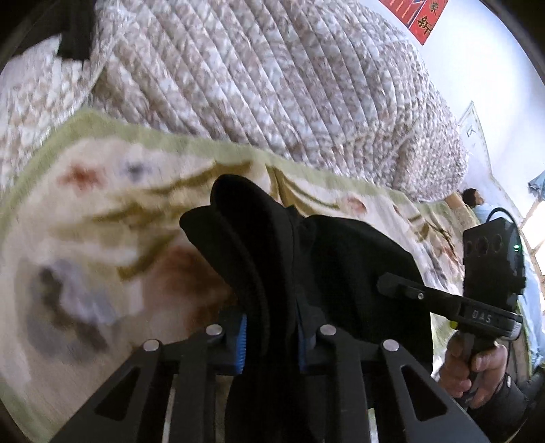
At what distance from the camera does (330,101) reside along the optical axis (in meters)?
0.387

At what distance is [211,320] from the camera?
167 millimetres

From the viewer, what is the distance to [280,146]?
0.436m

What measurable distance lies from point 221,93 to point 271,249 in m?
0.359

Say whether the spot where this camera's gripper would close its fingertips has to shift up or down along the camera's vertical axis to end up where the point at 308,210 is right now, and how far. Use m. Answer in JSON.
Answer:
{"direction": "up", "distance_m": 0.074}

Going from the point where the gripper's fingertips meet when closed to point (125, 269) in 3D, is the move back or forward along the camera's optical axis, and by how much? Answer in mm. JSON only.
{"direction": "forward", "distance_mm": 25}

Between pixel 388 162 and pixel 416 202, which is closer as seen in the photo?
pixel 388 162

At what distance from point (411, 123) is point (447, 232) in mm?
512

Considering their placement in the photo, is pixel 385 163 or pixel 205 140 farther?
pixel 385 163

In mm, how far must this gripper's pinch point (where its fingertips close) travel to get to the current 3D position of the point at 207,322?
75

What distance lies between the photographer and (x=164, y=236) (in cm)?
19.9

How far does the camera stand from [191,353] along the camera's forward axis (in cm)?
6.7

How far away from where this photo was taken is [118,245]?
0.534 feet

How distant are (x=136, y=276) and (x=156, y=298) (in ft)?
0.091

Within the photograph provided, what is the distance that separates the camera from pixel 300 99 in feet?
1.257

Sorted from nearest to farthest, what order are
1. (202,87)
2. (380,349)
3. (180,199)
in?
1. (380,349)
2. (180,199)
3. (202,87)

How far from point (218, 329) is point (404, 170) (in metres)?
0.731

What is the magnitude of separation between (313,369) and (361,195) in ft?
1.568

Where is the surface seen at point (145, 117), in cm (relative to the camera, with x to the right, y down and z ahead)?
(-23.8, -22.4, 30.7)

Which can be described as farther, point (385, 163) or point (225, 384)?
point (385, 163)

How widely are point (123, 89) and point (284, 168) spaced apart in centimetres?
35.7

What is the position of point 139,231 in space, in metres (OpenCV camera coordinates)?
(-0.133, -0.003, 0.186)

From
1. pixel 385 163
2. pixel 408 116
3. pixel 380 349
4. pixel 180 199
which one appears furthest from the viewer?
pixel 385 163

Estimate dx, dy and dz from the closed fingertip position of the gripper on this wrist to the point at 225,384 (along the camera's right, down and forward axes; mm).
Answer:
(-34, 83, 1)

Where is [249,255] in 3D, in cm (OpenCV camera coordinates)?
(-0.9, 1.0, 10.0)

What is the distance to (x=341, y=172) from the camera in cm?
53.8

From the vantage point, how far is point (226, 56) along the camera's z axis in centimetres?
28.2
